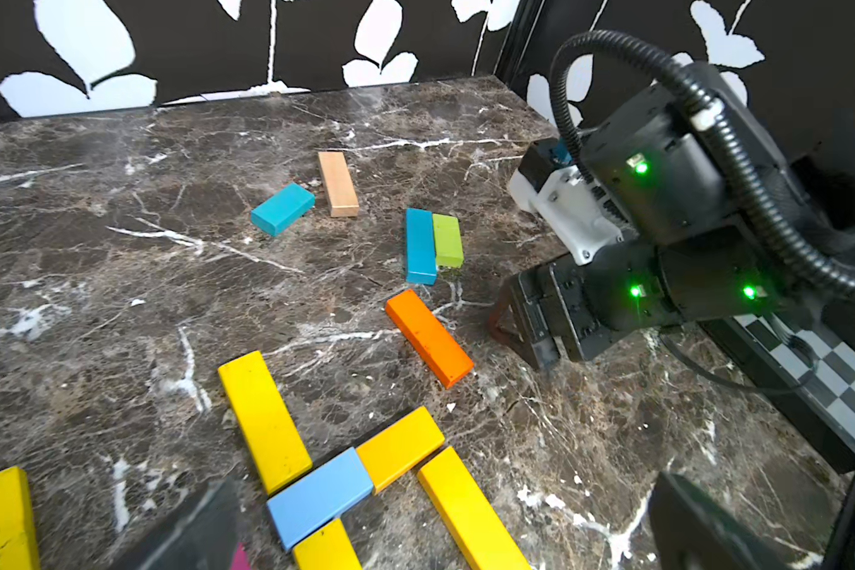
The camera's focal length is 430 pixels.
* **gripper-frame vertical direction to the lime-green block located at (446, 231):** down
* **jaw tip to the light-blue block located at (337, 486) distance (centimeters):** 21.1
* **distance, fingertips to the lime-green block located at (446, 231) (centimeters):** 38.1
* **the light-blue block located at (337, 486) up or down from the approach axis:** down
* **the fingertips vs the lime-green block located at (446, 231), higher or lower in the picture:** lower
